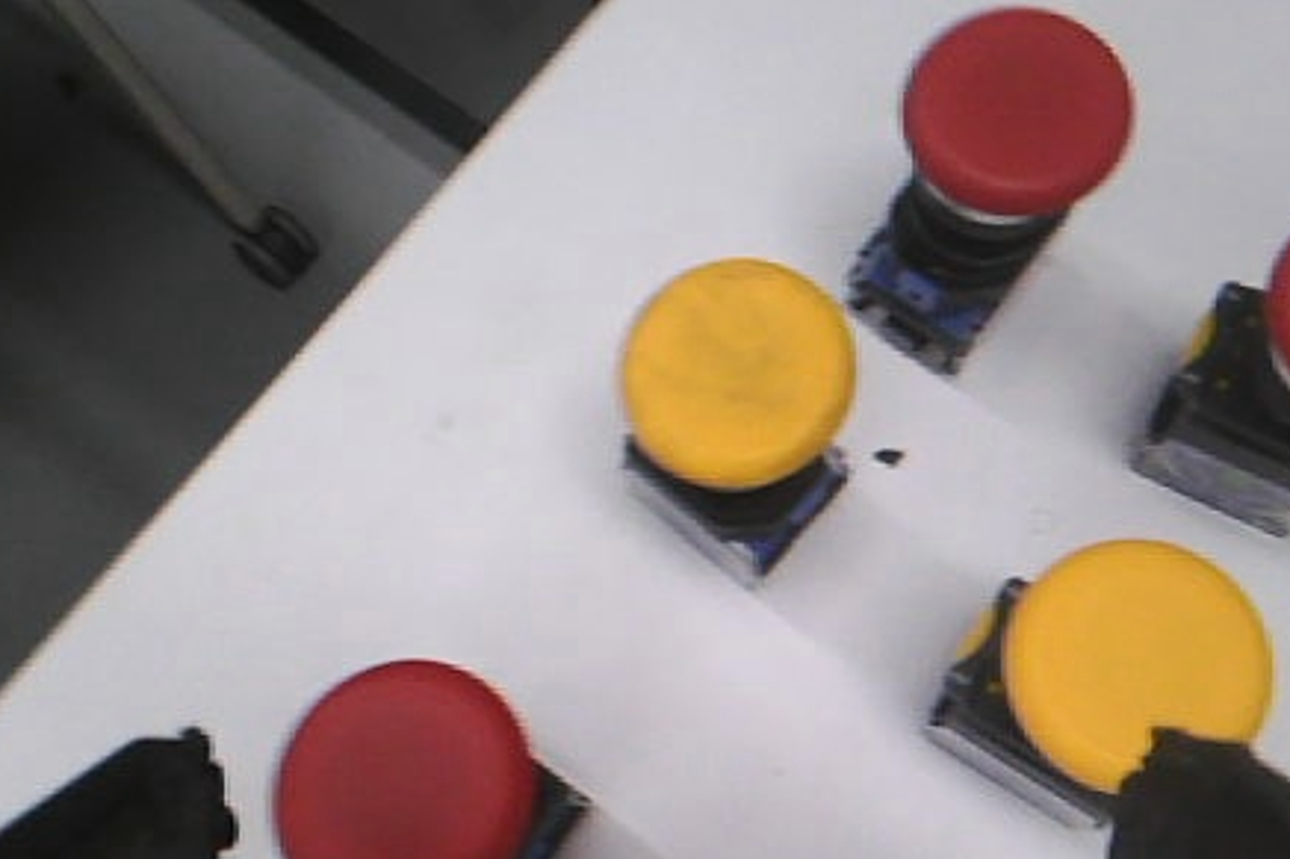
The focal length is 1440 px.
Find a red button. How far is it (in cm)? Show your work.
Pixel: (1016, 104)
Opposite edges: (904, 112), (1132, 112)
Size in the image = 1132 - 904 = 228 px
Physical size ≈ 4.0 cm
Depth = focal length · physical size / size in the image = 1440 · 4.0 / 228 = 25.3 cm
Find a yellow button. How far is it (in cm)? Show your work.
Pixel: (742, 355)
Opposite edges: (621, 374), (854, 374)
Size in the image = 854 - 621 = 233 px
Physical size ≈ 4.2 cm
Depth = focal length · physical size / size in the image = 1440 · 4.2 / 233 = 26.0 cm
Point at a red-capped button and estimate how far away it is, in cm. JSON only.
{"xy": [408, 771], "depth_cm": 22.8}
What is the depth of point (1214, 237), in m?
0.33
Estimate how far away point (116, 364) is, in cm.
103.2
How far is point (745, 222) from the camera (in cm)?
33.2
